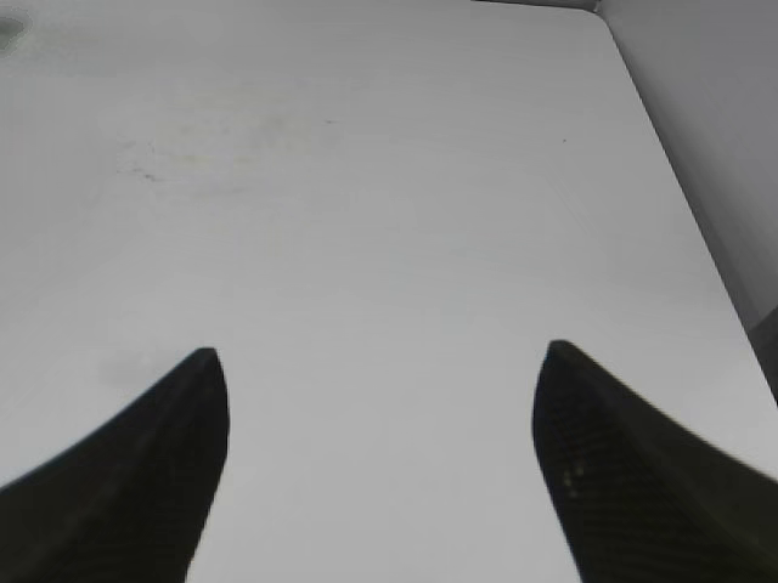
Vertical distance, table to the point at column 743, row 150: 3.3 cm
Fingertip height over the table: 19.9 cm
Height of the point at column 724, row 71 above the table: 5.9 cm
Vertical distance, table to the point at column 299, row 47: 0.0 cm
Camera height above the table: 31.0 cm
